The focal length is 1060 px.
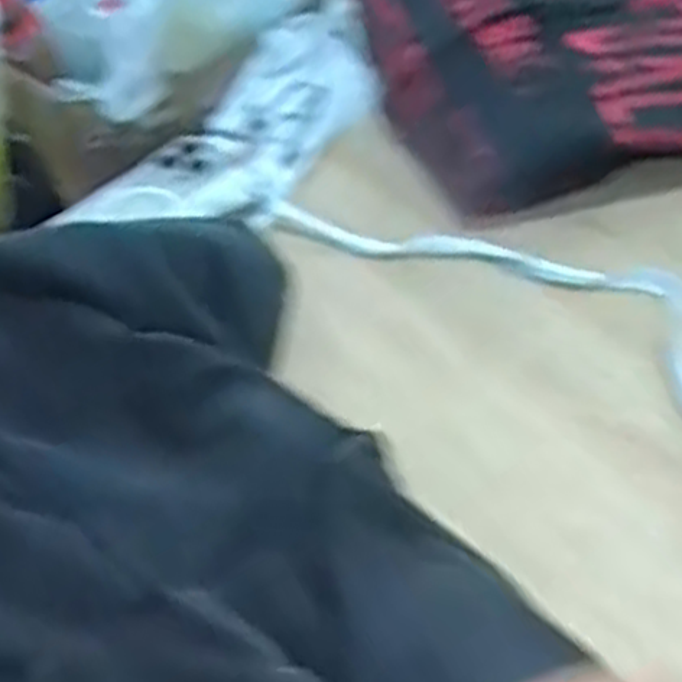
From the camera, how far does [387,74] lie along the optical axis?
72.0 cm

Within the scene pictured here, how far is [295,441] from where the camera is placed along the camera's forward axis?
52.5 centimetres

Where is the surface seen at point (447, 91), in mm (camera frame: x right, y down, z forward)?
(65, -156, 703)

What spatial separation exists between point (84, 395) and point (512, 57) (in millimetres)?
347

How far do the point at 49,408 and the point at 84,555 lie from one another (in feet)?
0.271

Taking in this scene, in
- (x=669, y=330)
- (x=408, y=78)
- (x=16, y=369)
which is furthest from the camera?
(x=408, y=78)

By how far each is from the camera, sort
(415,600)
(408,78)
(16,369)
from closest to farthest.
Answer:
(415,600)
(16,369)
(408,78)

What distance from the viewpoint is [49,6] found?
0.777m

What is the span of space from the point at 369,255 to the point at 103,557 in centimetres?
28.5

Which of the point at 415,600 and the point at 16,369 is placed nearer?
the point at 415,600

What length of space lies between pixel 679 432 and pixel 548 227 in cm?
17.5

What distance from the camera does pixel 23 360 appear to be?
528 mm

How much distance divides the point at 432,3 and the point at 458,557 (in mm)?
395

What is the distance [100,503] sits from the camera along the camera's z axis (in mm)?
495

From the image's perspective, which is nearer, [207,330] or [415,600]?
[415,600]

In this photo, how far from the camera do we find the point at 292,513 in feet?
1.616

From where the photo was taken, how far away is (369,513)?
1.609 feet

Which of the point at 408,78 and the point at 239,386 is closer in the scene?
the point at 239,386

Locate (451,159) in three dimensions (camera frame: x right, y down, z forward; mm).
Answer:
(67, -112, 690)

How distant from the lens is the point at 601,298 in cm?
63.6

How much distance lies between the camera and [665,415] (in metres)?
0.573

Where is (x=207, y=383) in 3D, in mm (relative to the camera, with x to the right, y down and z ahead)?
(-69, 22, 542)

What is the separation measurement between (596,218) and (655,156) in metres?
0.053
